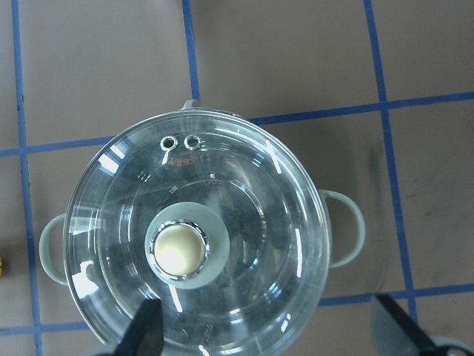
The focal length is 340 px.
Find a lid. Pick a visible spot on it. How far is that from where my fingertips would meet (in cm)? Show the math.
Where the fingertips would meet: pixel (264, 304), depth ≈ 16.0 cm
Lid: pixel (195, 213), depth ≈ 27.1 cm
Ahead = object depth − fingertip depth = 27.1 − 16.0 = 11.1 cm
Right of the fingertips ≈ -4.7 cm
Down from the fingertips ≈ -3.0 cm
Total distance = √(ahead² + right² + down²) = √(11.1² + (-4.7)² + (-3.0)²) = 12.4 cm
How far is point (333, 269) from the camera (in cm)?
43.2
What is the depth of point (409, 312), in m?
0.423
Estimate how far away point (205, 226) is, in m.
0.266
